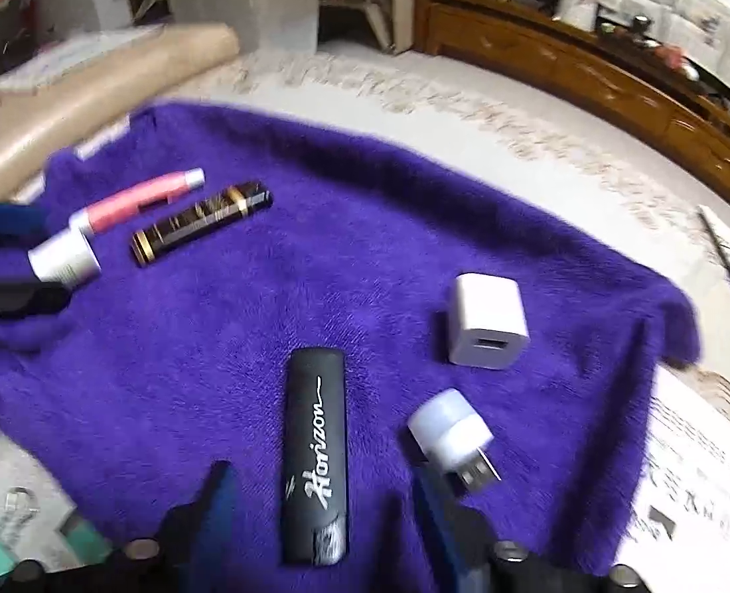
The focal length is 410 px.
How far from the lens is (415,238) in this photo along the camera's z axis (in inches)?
8.28

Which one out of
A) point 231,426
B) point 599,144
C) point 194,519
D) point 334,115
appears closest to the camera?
point 194,519

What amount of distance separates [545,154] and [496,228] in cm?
16.7

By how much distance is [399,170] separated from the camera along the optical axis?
0.211 metres

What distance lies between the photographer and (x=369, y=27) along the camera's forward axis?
1.710m

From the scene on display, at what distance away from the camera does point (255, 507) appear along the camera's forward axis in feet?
0.400

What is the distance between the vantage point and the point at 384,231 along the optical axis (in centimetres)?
21.3

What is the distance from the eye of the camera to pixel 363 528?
0.396ft

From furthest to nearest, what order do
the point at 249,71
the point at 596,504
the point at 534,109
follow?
the point at 534,109 → the point at 249,71 → the point at 596,504

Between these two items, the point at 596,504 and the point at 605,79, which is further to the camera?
the point at 605,79

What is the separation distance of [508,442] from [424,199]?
12.8cm

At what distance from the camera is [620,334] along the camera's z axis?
15.6 cm

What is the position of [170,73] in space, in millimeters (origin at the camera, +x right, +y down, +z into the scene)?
(-200, -255, 364)

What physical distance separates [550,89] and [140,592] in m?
2.026

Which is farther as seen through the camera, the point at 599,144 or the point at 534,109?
the point at 534,109

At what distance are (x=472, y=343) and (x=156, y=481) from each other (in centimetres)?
13.0

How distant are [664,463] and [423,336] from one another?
0.136 meters

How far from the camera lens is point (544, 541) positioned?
11.8cm

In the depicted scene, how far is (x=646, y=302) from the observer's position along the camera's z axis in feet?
0.505

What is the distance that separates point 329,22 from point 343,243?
6.999 feet

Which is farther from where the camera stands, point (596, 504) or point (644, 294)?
point (644, 294)

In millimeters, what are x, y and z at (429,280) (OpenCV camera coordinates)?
(31, -8, 192)

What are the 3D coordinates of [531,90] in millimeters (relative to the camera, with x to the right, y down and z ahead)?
(754, -950, 1567)
